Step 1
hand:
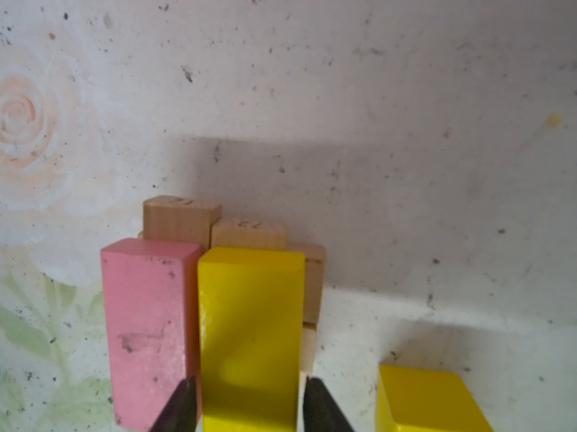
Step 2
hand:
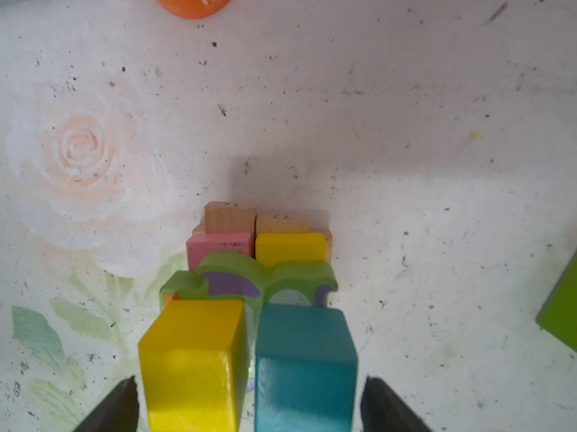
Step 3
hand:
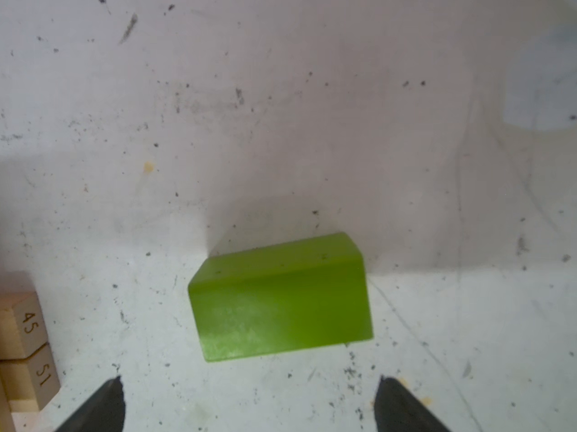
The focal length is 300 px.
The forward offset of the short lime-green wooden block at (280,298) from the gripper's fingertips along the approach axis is 0.8 in.
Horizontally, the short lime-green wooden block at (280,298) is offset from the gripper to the right.
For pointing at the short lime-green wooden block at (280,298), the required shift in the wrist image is up.
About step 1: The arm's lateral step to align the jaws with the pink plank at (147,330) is 1.2 in to the left.
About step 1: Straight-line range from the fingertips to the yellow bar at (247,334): 0.8 in.
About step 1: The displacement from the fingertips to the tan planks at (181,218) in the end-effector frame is 0.8 in to the left, 1.7 in up and 1.2 in forward.
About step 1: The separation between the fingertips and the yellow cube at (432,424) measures 2.4 in.
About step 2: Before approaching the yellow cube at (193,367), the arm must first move 0.6 in to the left and 0.4 in up.
